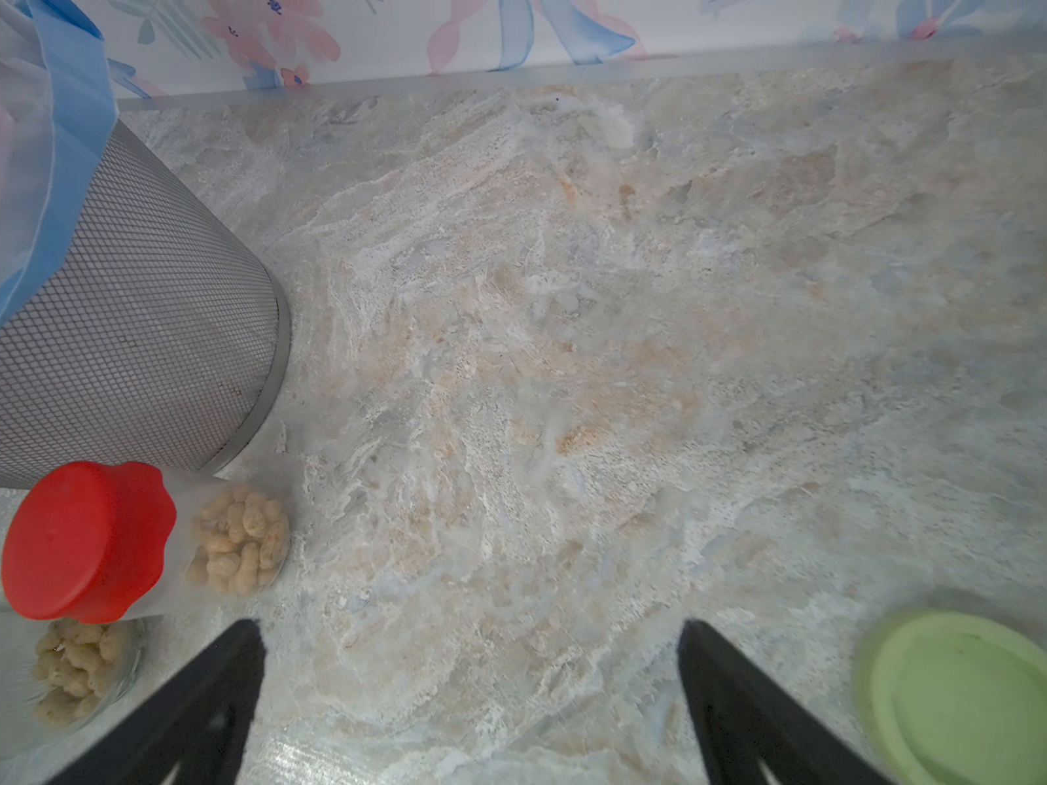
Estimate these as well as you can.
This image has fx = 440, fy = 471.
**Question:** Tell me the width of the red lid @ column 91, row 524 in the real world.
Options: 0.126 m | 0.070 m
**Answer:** 0.070 m

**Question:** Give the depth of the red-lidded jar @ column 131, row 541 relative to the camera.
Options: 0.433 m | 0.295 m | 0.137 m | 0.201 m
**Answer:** 0.201 m

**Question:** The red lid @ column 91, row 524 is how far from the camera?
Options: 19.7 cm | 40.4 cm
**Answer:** 19.7 cm

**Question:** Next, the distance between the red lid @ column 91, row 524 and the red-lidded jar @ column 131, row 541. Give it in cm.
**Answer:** 1.7 cm

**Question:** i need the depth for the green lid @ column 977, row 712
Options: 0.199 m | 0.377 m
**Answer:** 0.199 m

